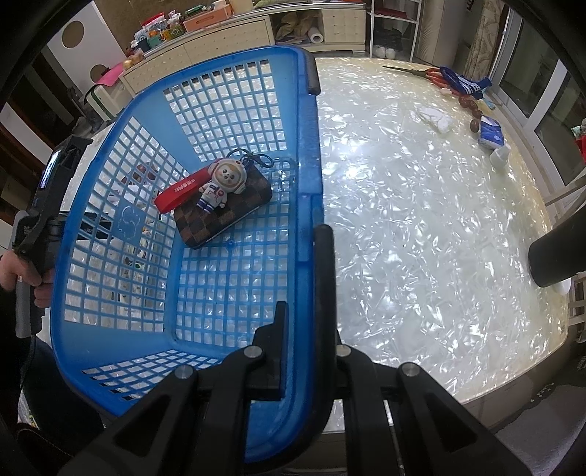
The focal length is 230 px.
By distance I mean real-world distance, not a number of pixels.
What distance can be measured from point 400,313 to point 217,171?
8.67 inches

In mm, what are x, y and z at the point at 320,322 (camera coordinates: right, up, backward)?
(8, -21, -64)

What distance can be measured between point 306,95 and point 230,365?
0.423 ft

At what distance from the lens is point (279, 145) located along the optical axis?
23.9 cm

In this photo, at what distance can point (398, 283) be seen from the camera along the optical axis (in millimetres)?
200

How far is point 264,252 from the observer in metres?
0.219

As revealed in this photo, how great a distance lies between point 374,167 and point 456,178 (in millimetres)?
117

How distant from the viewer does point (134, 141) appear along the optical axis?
0.495ft

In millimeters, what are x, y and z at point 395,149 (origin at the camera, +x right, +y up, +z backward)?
(127, 129, -247)

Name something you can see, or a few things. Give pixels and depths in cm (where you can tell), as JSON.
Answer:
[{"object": "checkered brown case", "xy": [223, 211], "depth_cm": 20.9}, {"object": "astronaut keychain", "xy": [220, 187], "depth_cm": 20.1}, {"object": "white cup", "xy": [500, 156]}, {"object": "blue cloth", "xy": [465, 82]}, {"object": "pearly white table", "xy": [421, 238], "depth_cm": 21.0}, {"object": "black cylinder", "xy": [557, 256]}]

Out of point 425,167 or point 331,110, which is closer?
point 425,167

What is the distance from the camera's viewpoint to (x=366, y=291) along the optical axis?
0.662 feet

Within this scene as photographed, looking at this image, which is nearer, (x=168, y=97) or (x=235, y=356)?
(x=235, y=356)

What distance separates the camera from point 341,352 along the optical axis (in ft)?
0.244

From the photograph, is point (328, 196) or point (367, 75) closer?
point (328, 196)

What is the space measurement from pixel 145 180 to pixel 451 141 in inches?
15.55

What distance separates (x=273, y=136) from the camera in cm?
22.4

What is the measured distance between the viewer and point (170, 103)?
0.546 feet
